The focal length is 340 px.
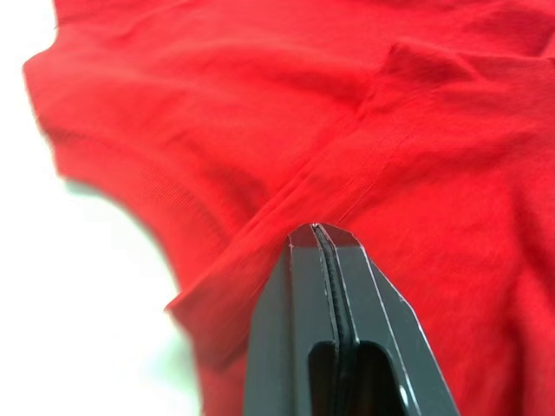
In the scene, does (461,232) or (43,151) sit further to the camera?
(43,151)

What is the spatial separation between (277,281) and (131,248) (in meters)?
0.066

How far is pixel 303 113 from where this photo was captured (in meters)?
0.121

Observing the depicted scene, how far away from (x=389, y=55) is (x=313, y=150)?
48 millimetres

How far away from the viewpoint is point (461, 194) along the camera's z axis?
0.101 meters

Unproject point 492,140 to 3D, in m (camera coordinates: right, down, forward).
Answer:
(0.066, -0.020, 0.104)

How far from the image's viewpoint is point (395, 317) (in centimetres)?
6.1

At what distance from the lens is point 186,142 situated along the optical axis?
0.123m

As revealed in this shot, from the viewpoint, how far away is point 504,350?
3.23 inches

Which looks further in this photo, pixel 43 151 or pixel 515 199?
pixel 43 151

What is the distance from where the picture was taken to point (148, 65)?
150 millimetres

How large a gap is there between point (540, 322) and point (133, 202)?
124 mm

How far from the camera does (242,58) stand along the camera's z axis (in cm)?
13.9

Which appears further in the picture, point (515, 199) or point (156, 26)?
point (156, 26)

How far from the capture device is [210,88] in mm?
135

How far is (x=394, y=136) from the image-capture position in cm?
10.6

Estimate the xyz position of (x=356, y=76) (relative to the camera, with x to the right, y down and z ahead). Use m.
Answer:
(0.028, -0.046, 0.121)

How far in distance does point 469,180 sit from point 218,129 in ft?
0.276

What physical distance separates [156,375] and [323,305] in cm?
6.6

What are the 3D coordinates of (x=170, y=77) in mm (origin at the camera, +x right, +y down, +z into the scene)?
(-45, -55, 143)
